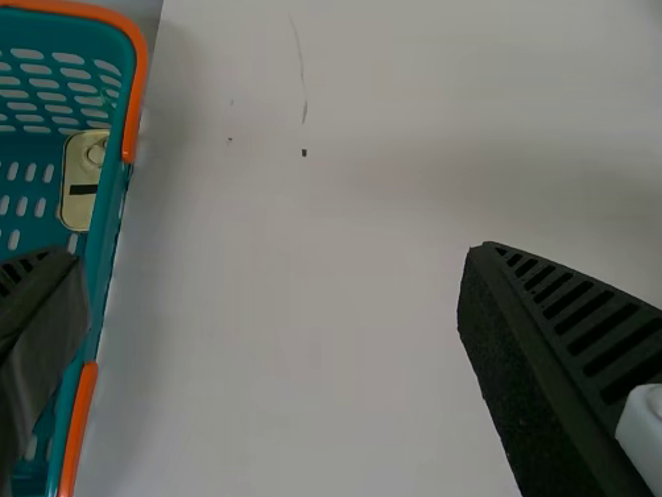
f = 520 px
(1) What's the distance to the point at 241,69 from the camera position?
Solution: 16.1 in.
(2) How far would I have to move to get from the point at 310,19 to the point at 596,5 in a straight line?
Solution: 10.6 in.
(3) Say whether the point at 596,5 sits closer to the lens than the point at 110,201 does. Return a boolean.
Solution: False
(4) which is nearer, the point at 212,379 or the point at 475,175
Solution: The point at 212,379.
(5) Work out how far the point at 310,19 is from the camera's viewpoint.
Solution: 16.9 in.
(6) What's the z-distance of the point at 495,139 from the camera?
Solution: 16.6 in.
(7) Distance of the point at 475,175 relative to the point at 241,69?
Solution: 8.2 in.
